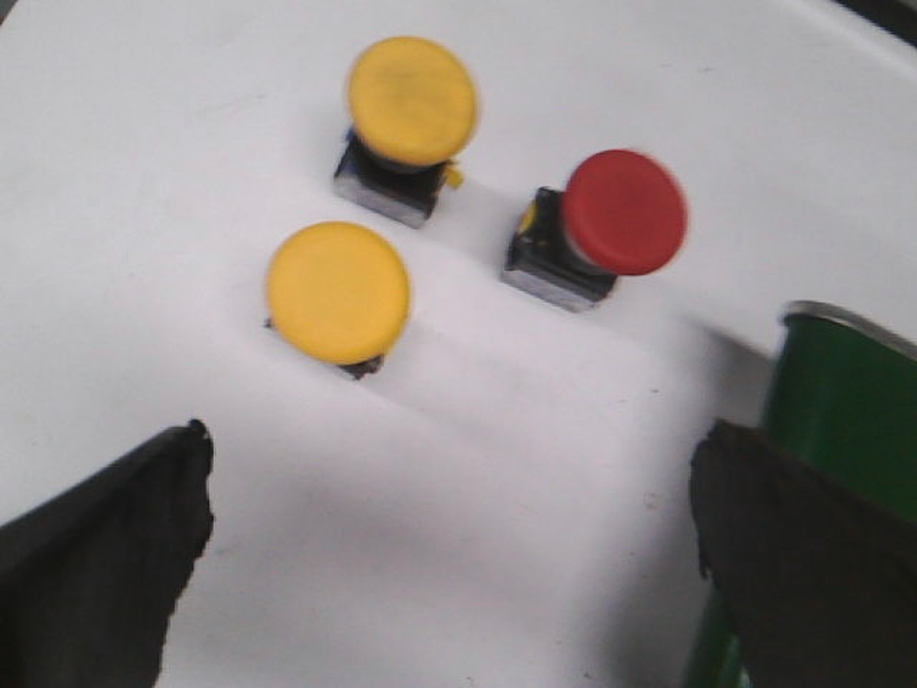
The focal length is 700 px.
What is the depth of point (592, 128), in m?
0.29
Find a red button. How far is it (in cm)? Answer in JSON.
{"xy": [622, 204], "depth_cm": 20.3}
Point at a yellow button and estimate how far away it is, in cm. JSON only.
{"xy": [338, 285], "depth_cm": 18.2}
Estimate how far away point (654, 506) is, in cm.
26.8
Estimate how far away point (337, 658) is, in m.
0.24
